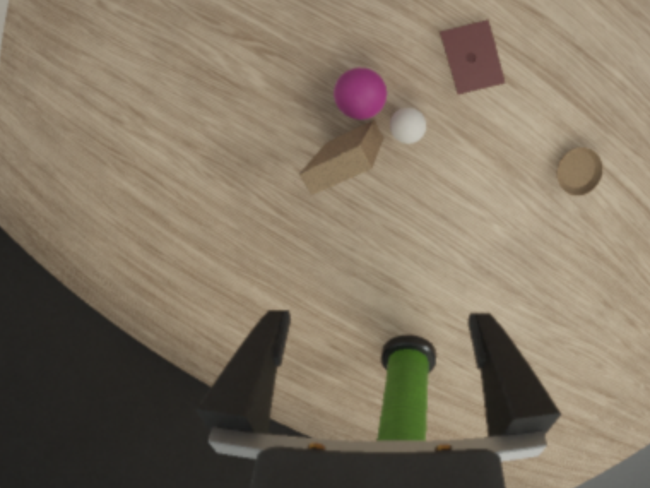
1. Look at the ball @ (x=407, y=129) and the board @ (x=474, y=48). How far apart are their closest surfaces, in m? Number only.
0.045
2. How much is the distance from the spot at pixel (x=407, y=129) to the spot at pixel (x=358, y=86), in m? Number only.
0.069
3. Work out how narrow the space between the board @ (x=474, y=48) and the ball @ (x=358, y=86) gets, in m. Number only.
0.073
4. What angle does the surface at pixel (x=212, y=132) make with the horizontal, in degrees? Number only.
0
